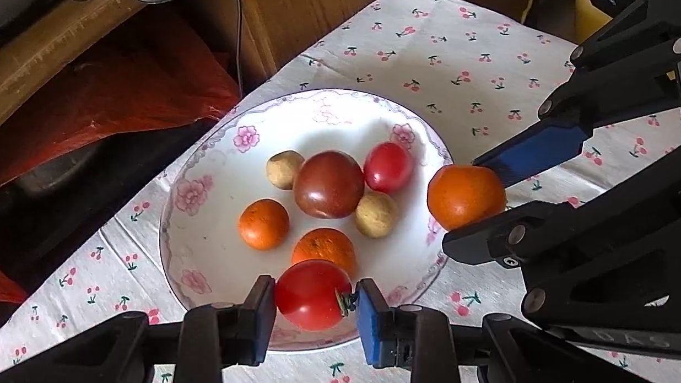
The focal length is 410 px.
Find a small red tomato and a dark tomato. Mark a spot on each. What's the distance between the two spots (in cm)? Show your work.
Small red tomato: pixel (388, 167), depth ≈ 22.6 cm
Dark tomato: pixel (328, 184), depth ≈ 22.1 cm
Offset across the image ≈ 3.5 cm
Depth offset = 22.6 - 22.1 = 0.5 cm
Straight-line distance = sqrt(offset across the image^2 + depth offset^2) = sqrt(3.5^2 + 0.5^2) = 3.5 cm
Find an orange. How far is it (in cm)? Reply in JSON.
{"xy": [466, 196], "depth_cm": 13.9}
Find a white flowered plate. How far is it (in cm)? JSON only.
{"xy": [214, 228], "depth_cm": 25.6}
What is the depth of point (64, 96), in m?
0.330
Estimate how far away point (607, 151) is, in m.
0.226
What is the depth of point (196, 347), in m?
0.081
